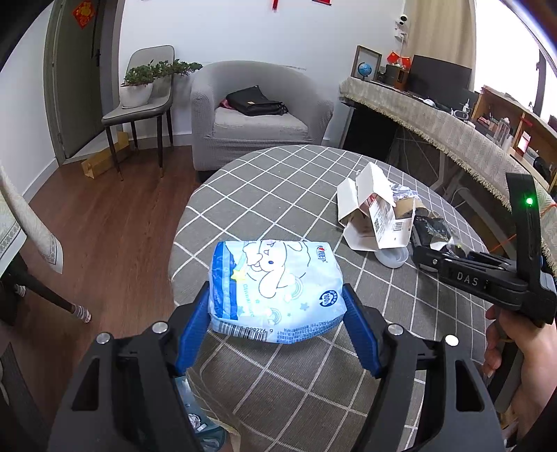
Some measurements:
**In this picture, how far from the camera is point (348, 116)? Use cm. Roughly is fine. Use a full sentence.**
The depth of point (348, 116) is 133 cm.

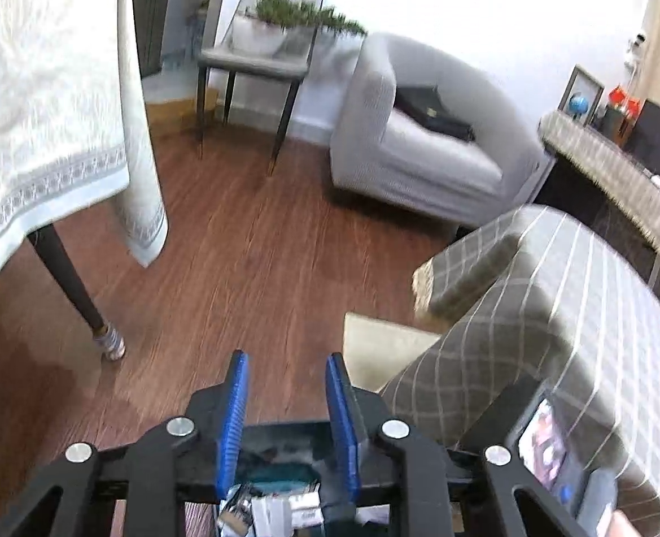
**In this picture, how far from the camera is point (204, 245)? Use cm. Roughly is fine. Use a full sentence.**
The depth of point (204, 245) is 92 cm.

